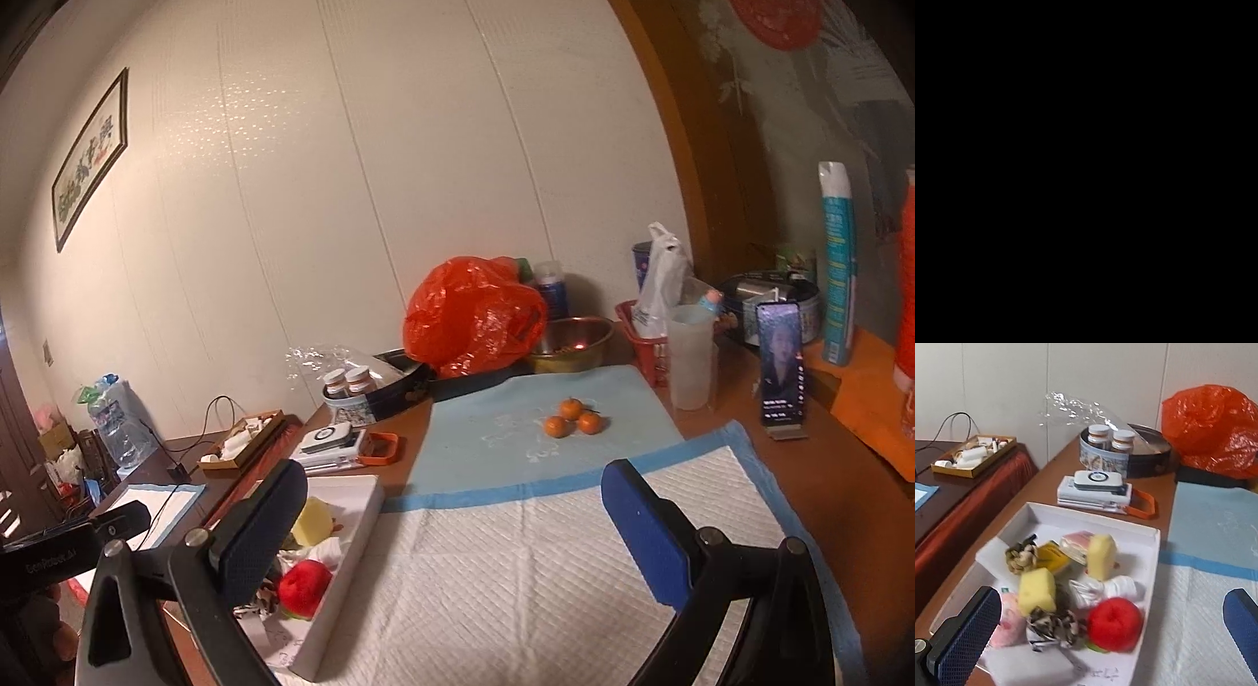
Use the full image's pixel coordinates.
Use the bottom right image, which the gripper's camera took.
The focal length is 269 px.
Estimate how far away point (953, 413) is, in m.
0.958
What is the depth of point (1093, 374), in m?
0.781
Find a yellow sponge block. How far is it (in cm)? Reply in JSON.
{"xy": [1037, 592], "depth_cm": 30.2}
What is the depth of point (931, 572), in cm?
52.6
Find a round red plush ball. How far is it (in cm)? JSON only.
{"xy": [1115, 624], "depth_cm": 28.9}
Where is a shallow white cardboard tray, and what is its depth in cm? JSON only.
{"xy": [1045, 512], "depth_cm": 48.8}
